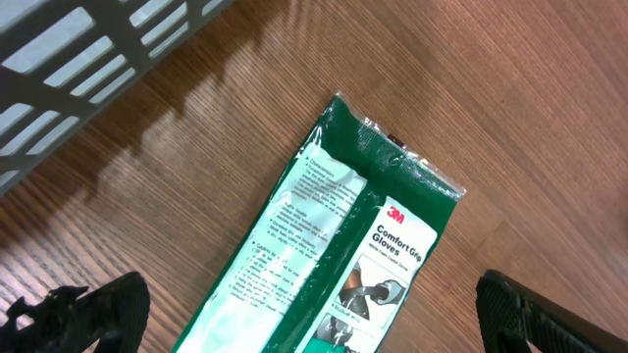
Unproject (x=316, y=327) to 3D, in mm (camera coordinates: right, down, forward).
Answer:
(1, 104, 219)

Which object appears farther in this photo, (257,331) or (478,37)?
(478,37)

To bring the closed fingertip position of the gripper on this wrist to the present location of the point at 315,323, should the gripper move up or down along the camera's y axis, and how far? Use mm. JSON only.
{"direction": "down", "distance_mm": 67}

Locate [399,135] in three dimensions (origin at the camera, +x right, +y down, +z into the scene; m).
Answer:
(0.068, -0.034, 0.256)

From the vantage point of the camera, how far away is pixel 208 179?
21.8cm

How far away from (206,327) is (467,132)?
9.88 inches

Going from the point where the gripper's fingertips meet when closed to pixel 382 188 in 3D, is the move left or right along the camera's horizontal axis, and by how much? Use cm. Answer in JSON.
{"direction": "right", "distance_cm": 5.0}

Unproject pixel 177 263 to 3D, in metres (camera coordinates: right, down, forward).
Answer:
(-0.093, 0.057, 0.213)

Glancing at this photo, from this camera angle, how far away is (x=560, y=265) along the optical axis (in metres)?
0.296

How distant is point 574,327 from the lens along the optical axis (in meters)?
0.065

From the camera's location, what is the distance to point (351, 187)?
0.754 feet

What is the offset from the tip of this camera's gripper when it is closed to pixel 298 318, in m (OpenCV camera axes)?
(-0.011, 0.062, 0.122)

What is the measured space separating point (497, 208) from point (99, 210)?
1.009 ft

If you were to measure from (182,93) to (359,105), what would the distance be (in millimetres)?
129

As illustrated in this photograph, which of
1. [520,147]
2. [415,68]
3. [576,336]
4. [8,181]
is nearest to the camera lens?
[576,336]

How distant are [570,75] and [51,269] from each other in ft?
1.475

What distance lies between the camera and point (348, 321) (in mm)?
226

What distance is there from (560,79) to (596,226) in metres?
0.147

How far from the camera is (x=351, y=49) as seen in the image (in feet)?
0.807

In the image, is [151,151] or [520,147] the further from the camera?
[520,147]

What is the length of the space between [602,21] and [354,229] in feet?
1.091

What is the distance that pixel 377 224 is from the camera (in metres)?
0.232

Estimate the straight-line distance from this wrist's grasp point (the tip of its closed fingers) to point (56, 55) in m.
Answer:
0.112

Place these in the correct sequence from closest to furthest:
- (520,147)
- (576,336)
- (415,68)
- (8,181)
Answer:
(576,336)
(8,181)
(415,68)
(520,147)

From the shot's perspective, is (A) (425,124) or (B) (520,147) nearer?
(A) (425,124)

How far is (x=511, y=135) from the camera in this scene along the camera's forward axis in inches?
11.16

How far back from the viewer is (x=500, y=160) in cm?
28.0
